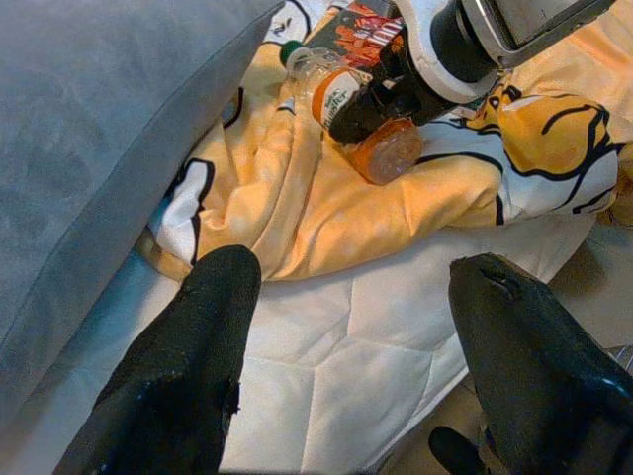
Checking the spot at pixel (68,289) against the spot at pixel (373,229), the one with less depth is the spot at pixel (68,289).
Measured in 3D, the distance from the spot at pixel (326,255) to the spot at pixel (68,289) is 6.0 inches.
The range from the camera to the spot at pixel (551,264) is 17.0 inches.
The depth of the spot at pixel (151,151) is 10.4 inches.
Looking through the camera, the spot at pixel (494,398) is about 3.1 inches away.
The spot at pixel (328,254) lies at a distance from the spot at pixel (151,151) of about 5.3 inches.
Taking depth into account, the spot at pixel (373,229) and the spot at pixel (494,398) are 8.0 inches apart.
